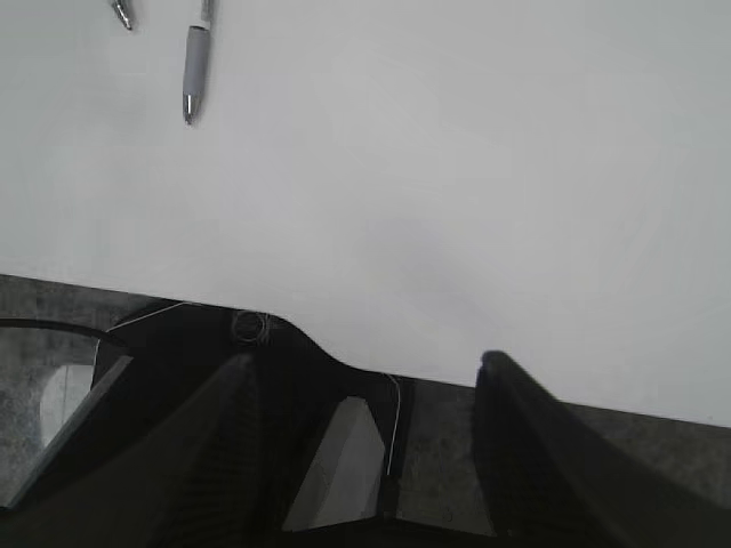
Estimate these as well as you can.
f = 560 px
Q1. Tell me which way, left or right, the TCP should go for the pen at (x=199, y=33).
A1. Left

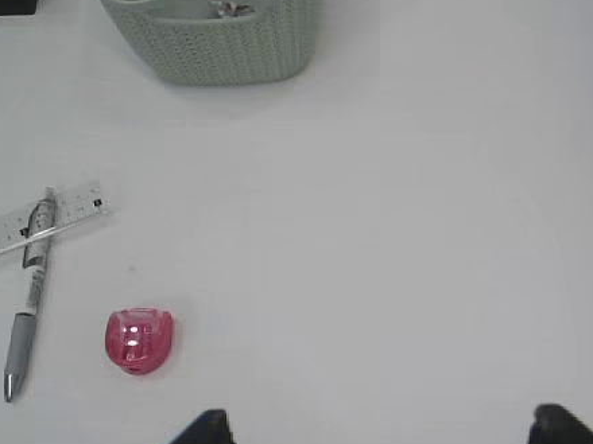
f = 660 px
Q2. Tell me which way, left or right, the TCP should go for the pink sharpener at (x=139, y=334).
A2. Left

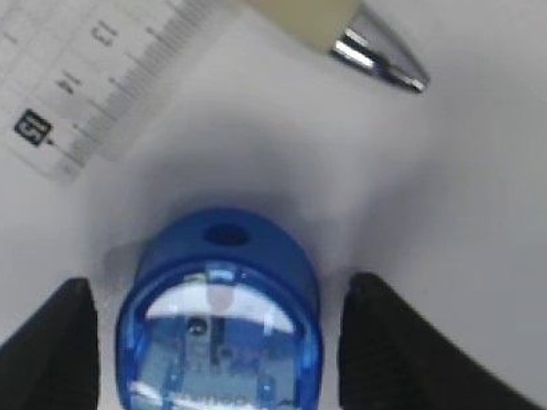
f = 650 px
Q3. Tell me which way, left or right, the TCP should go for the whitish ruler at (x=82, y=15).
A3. Left

